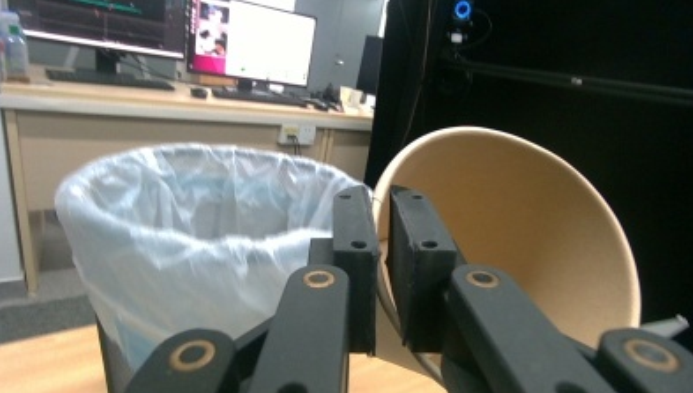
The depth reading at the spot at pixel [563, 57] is 1.273m.
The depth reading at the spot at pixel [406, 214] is 0.091m.
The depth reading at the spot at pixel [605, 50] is 1.164m.
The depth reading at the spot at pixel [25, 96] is 1.150m.
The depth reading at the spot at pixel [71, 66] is 1.690m.
